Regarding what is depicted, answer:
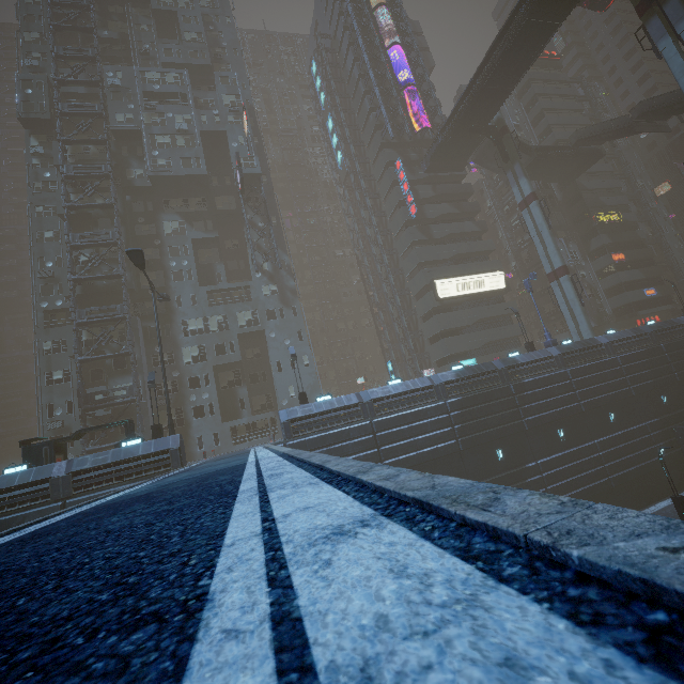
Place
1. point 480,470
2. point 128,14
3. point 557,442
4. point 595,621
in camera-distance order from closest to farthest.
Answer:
point 595,621, point 480,470, point 557,442, point 128,14

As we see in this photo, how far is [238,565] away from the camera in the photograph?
4.15 feet

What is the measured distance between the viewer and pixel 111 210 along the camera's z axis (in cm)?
3606

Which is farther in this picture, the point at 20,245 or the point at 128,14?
the point at 20,245

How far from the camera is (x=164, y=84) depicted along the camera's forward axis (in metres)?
40.0

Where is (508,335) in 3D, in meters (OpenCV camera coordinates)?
(20.74, -0.87, 42.69)

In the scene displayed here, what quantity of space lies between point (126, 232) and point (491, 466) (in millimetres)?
40701

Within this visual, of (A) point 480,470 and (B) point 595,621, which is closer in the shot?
(B) point 595,621

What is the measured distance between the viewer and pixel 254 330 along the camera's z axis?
37781mm

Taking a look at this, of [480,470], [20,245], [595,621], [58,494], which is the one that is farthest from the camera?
[20,245]

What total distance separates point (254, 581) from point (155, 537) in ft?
4.86

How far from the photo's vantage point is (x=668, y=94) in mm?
34781

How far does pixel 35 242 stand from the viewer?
34.8 m

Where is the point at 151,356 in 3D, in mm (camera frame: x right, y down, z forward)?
(-19279, 1458, 34562)

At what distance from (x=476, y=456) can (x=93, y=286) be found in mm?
37832

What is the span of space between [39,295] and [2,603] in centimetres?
4300

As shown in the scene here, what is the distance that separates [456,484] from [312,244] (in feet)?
239

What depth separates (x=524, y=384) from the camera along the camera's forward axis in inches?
1078

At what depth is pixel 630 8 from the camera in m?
66.8

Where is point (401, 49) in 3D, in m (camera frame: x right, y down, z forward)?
(8.48, -41.77, 48.88)

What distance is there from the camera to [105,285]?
3384 centimetres

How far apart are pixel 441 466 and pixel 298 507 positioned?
24.6 m

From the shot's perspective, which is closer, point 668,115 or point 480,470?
point 480,470
